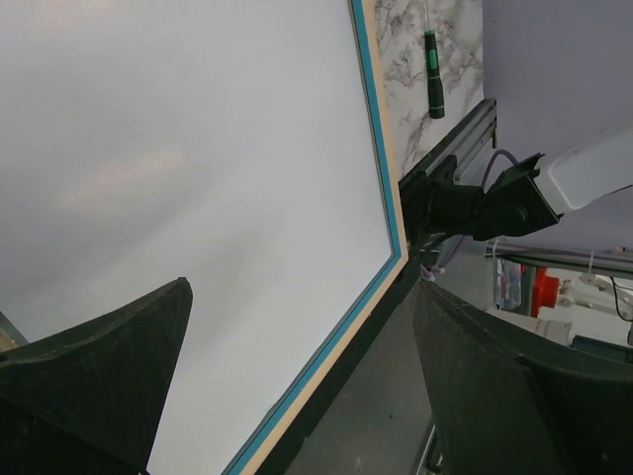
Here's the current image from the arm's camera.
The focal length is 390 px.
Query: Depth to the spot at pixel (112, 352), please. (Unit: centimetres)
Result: approximately 9.0 centimetres
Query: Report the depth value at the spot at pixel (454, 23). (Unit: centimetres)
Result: approximately 50.3 centimetres
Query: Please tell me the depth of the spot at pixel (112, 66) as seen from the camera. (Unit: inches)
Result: approximately 7.1 inches
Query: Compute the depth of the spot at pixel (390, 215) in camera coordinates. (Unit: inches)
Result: approximately 16.2 inches
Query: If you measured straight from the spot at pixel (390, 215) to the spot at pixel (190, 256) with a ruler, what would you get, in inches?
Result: approximately 9.4 inches
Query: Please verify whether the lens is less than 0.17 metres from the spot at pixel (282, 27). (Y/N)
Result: N
